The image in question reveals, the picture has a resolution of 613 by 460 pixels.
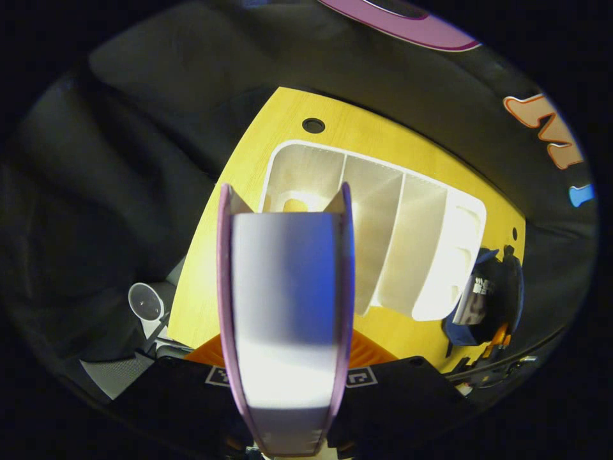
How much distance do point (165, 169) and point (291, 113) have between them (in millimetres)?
415

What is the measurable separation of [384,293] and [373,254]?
5.75 inches

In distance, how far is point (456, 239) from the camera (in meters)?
0.283

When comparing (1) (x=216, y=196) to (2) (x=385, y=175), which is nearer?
(2) (x=385, y=175)

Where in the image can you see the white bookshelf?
[393,236]

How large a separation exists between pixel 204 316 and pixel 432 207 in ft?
1.605

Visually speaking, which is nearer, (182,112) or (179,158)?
(182,112)

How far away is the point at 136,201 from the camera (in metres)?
0.453

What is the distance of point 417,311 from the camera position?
11.03 inches

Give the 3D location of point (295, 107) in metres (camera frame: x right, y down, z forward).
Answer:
(-0.021, -0.358, 0.436)

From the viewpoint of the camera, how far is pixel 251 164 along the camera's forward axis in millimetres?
397

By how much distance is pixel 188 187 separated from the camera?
637 millimetres

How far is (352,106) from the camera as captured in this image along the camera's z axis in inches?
17.81

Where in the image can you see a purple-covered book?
[285,306]

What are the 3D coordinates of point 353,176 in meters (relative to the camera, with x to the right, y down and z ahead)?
(0.067, -0.085, 0.275)

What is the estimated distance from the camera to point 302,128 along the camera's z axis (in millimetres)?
434

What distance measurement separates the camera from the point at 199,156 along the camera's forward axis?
56.2cm

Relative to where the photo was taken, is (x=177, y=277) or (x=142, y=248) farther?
(x=177, y=277)

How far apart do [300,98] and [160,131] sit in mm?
385

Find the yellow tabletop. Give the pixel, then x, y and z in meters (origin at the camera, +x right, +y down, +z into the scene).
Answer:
(234, 168), at (-0.149, -0.145, 0.389)
